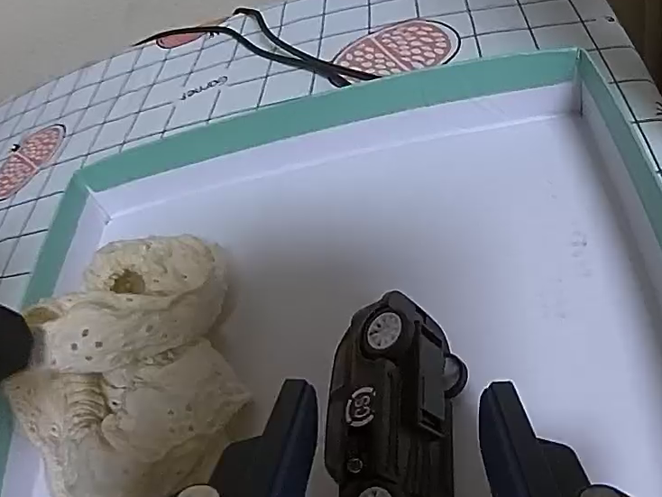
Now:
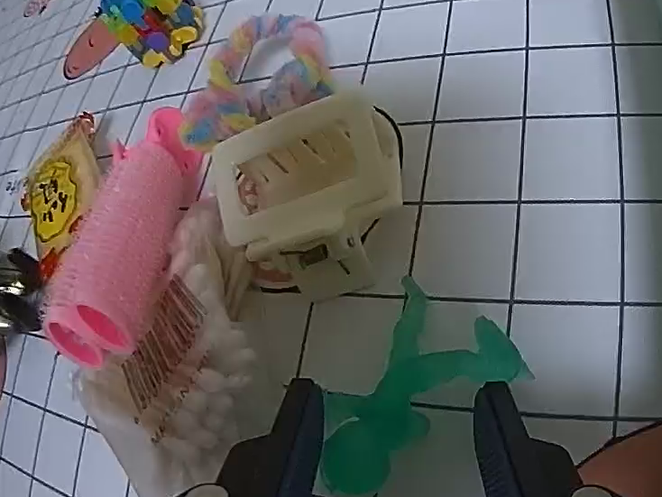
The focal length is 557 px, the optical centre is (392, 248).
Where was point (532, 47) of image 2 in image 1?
hidden
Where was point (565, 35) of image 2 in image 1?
hidden
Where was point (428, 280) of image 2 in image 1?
out of view
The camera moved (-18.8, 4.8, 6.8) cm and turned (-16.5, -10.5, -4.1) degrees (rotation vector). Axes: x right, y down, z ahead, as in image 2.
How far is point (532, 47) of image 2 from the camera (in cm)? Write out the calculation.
Same point in image 1: hidden, so can't triangulate
Depth by eye: about 17.4 cm
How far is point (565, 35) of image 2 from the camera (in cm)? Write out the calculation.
Same point in image 1: hidden, so can't triangulate
Depth by eye: about 17.1 cm
